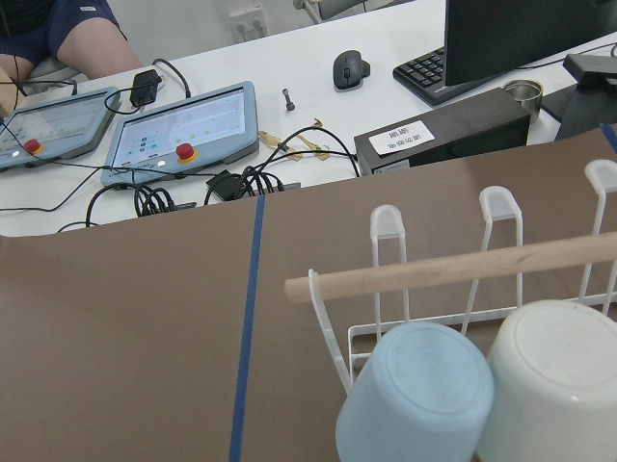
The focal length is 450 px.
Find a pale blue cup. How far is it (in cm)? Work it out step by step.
Pixel: (415, 395)
Edges: (351, 391), (494, 391)
Size in pixels = 494 - 351 = 143 px
True size ≈ 6.8 cm
Distance = focal length * true size / size in pixels = 450 * 6.8 / 143 = 21.4 cm
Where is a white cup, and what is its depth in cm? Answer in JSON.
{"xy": [559, 386], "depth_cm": 18.6}
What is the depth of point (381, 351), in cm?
21.3
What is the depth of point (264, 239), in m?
0.508
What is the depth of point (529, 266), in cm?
21.6
